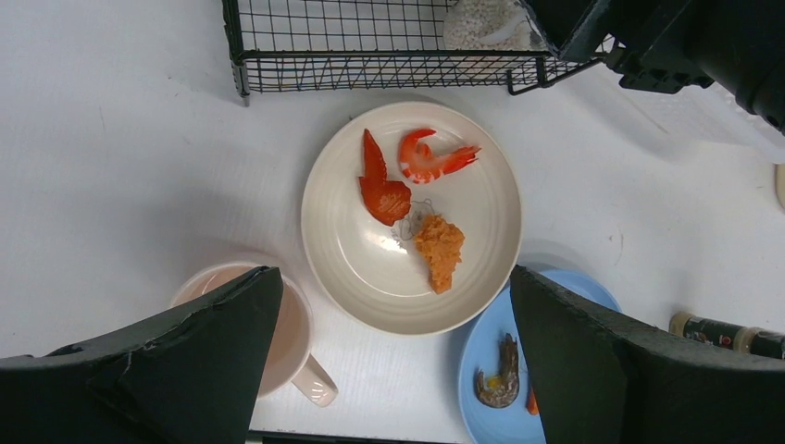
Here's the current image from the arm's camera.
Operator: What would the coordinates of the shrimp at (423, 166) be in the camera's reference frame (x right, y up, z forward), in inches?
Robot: (0.9, 2.1, 13.8)
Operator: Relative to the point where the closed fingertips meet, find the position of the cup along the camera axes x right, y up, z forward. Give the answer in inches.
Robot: (-2.5, -2.8, 4.0)
